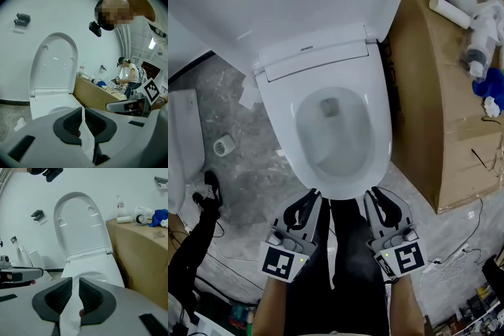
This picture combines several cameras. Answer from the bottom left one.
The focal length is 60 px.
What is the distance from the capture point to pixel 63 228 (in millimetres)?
479

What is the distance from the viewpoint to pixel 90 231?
0.463 metres

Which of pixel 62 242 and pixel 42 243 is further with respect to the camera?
pixel 42 243

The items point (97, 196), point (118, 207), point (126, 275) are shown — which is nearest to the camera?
point (126, 275)

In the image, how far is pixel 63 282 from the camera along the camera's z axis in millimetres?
81

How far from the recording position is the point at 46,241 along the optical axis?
0.877 m

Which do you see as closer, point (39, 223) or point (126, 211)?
point (126, 211)

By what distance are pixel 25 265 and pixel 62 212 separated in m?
0.876

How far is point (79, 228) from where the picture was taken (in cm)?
46.8

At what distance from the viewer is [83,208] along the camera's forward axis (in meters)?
0.415

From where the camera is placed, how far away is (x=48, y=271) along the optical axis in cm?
123.0

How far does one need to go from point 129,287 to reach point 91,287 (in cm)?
30.0

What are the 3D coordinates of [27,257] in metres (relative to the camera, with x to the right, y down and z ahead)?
(-0.802, 0.097, 0.698)

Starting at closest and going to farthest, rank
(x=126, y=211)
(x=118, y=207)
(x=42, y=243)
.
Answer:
(x=126, y=211), (x=118, y=207), (x=42, y=243)

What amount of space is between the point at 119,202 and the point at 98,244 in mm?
423

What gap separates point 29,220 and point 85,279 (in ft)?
4.067

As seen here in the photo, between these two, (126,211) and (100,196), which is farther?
(100,196)

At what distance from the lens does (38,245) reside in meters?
0.948

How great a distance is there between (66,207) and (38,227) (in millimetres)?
670

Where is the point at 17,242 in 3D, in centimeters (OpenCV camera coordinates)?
(-156.7, -21.0, 102.3)

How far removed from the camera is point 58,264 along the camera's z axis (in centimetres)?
107.6

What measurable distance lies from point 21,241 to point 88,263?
154.0cm

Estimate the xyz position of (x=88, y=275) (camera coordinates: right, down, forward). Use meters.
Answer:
(0.033, 0.174, 0.452)
